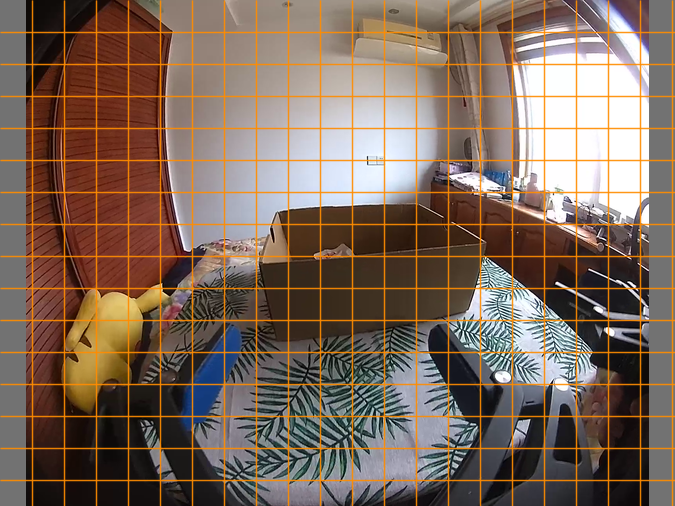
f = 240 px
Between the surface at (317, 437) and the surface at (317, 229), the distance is 38 centimetres.
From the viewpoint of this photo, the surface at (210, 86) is 147 centimetres away.
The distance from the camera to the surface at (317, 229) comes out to 48 centimetres.
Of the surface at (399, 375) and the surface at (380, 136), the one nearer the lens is the surface at (399, 375).
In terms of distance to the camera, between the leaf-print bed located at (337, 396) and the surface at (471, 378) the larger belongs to the leaf-print bed located at (337, 396).
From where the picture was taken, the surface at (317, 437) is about 18 centimetres away.
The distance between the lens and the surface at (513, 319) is 31 centimetres.
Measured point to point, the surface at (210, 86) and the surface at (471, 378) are 239 centimetres apart.
